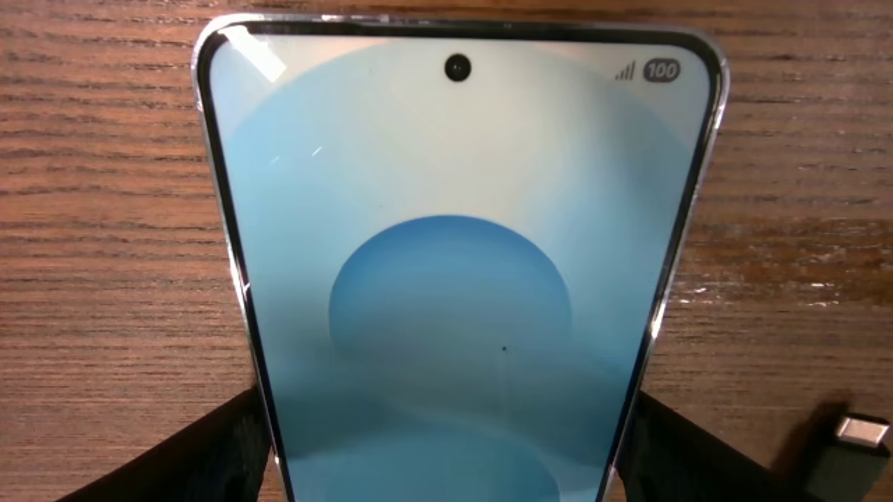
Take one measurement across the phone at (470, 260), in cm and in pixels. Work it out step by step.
Actual size ≈ 7.1 cm
Endpoints: (231, 257), (675, 264)
Apparent size = √((675 - 231)² + (264 - 257)²) = 444 px
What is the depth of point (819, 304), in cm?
8.5
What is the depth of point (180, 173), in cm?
7.4
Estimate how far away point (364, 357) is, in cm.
7.8
